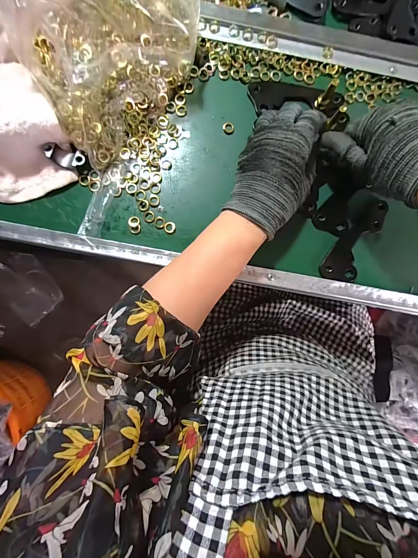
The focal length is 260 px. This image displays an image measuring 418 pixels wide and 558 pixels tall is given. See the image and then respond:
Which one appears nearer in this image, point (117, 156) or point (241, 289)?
point (117, 156)

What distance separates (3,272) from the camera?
1000 millimetres

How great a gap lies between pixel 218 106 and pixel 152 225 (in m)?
0.160

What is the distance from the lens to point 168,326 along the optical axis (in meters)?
0.237

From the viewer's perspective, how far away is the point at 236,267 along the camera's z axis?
0.858 ft

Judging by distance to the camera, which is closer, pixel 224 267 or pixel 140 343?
pixel 140 343

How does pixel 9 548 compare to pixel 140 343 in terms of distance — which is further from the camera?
pixel 140 343

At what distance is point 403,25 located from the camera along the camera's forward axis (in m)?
0.309

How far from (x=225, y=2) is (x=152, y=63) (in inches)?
5.01

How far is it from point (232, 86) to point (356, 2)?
6.85 inches

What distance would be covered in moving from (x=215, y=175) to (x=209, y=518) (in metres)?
0.303

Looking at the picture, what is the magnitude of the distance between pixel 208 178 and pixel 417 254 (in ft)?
0.873

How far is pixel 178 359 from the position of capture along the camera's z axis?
252 mm

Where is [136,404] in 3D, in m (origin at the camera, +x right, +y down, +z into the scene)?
(-0.047, 0.082, 0.172)

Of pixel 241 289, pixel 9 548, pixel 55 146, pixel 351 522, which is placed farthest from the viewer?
pixel 241 289

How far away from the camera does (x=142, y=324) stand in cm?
23.1

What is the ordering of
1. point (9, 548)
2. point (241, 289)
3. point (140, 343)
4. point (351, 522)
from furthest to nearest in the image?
point (241, 289), point (140, 343), point (351, 522), point (9, 548)

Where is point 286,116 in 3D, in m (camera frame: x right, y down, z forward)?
(0.074, -0.155, 0.253)

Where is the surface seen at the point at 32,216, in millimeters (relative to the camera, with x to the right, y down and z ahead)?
(-198, -70, 297)

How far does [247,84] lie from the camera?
0.310 m

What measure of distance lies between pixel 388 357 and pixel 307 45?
1.514ft

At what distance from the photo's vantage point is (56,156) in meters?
0.288

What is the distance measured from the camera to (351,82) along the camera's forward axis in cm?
31.6
